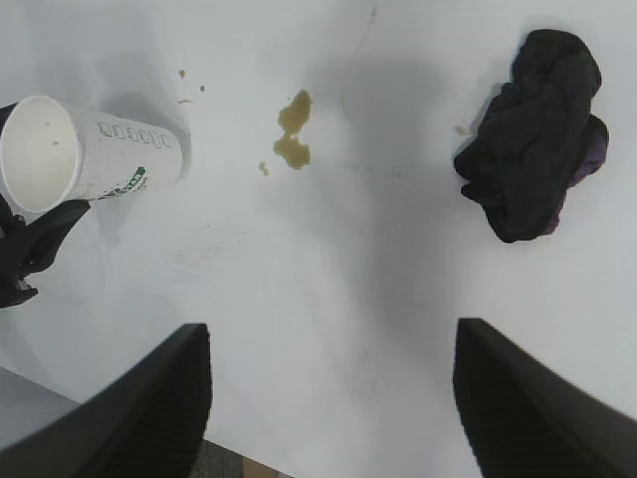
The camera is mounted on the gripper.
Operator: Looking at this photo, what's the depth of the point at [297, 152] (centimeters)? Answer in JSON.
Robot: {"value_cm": 41.1}
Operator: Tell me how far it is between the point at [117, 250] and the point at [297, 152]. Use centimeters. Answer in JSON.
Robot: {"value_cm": 26.2}
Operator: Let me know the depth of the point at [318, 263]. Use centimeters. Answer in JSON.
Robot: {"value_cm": 40.5}
